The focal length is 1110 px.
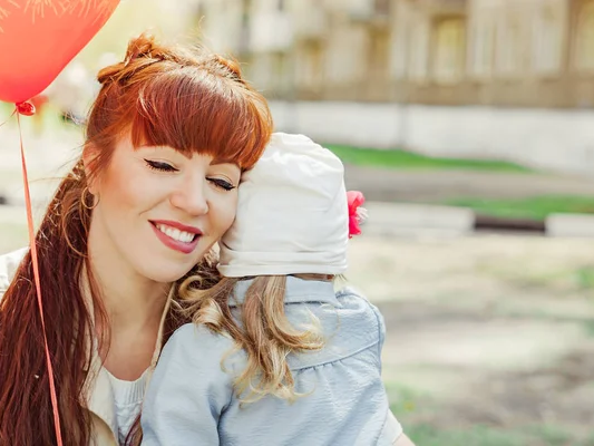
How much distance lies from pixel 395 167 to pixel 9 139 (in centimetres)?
788

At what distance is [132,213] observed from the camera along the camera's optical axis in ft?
7.94

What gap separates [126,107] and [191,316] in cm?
48

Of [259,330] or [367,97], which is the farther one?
[367,97]

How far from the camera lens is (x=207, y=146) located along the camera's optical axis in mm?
2379

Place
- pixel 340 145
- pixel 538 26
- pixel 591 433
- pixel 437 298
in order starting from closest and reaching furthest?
pixel 591 433 → pixel 437 298 → pixel 538 26 → pixel 340 145

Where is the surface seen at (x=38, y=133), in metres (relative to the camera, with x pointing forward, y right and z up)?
(14.54, -3.41, 1.18)

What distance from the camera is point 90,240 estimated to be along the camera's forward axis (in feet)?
8.44

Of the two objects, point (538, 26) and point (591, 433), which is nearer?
point (591, 433)

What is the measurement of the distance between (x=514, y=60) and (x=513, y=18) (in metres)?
0.74

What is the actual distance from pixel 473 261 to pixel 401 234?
4.94 feet

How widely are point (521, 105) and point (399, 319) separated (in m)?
12.6

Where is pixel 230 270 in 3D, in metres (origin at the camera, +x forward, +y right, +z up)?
(2.44, -0.15, -0.10)

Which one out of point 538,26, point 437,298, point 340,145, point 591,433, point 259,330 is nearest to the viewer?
point 259,330

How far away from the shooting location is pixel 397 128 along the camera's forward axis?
855 inches

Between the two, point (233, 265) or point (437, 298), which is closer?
point (233, 265)

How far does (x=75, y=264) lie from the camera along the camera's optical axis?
2.53 meters

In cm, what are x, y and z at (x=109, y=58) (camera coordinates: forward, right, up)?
(302, -51, 45)

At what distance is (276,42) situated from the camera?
26.8m

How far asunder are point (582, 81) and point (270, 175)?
15569 millimetres

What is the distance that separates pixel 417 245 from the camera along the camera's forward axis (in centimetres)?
968

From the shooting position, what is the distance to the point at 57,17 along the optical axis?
7.63ft

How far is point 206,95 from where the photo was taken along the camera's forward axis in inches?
93.3
